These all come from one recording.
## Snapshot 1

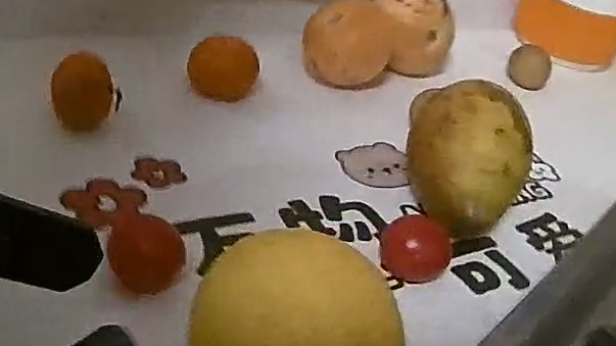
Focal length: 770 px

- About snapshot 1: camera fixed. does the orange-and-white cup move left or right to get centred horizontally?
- Left.
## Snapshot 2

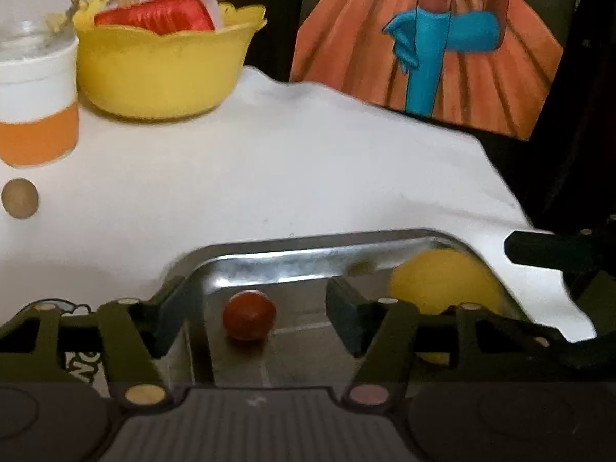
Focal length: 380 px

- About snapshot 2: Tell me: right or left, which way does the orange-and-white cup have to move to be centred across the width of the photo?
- Right.
